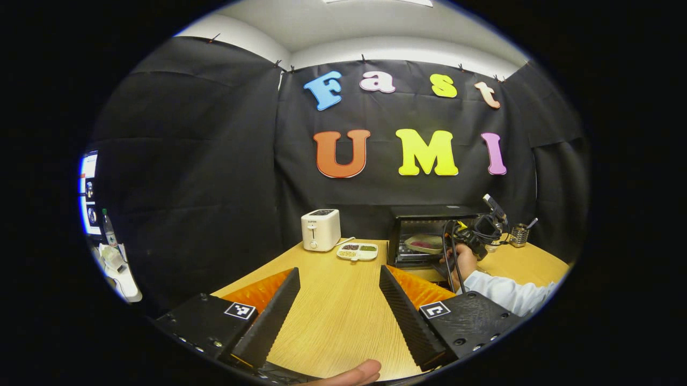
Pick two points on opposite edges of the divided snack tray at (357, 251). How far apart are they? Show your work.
Actual size ~ 15.0 cm
Edges: (336, 252), (377, 252)
Size in the image = 377 - 336 = 41 px
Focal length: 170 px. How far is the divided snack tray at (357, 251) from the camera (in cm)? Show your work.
Distance from the camera = focal length * actual size / size in the image = 170 * 15.0 / 41 = 62.2 cm
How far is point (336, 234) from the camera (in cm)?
70.9
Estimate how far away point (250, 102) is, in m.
0.705
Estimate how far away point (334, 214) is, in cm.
69.9
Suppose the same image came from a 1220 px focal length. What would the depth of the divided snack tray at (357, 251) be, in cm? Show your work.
Distance from the camera = focal length * actual size / size in the image = 1220 * 15.0 / 41 = 446.3 cm
